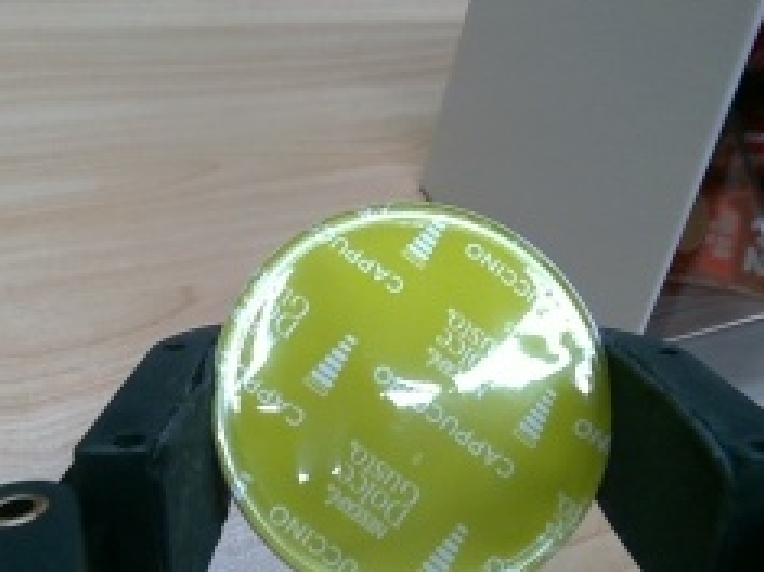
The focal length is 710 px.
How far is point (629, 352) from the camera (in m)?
0.090
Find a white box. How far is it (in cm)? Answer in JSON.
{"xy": [606, 37], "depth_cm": 17.0}
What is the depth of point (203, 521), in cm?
8.3
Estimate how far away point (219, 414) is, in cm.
8.8
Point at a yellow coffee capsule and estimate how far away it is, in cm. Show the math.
Pixel: (411, 414)
Edges: (216, 404), (609, 404)
Apparent span = 609 - 216 = 393 px
Physical span ≈ 5.0 cm
Distance from the camera = focal length * physical span / apparent span = 710 * 5.0 / 393 = 9.0 cm
